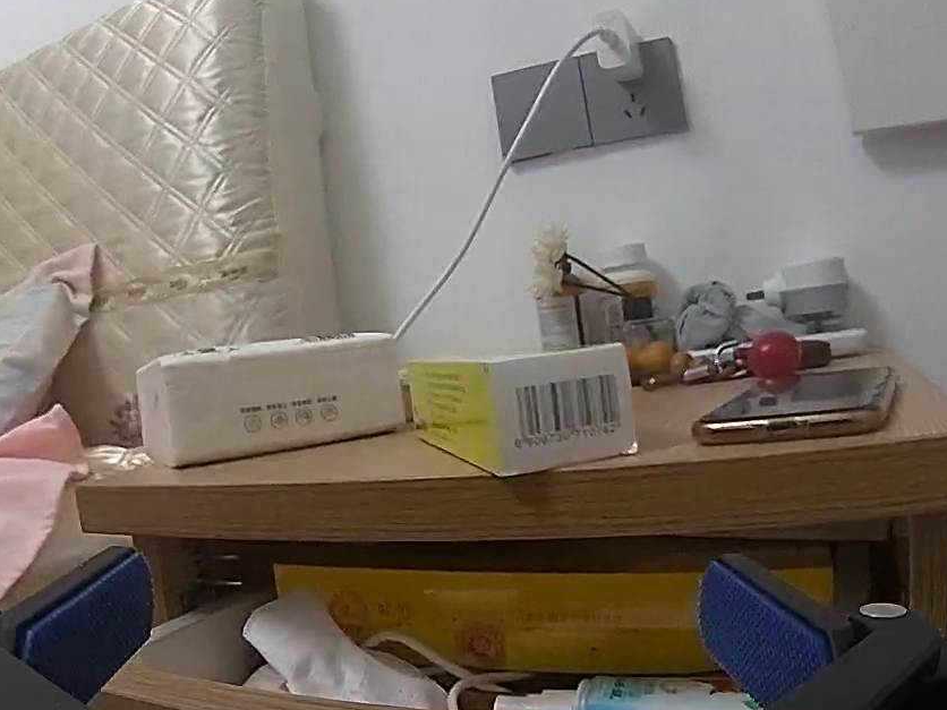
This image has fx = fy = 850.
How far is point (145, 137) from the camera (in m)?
0.786
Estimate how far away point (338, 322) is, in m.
0.821
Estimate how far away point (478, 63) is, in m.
0.761
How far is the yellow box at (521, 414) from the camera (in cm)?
28.8
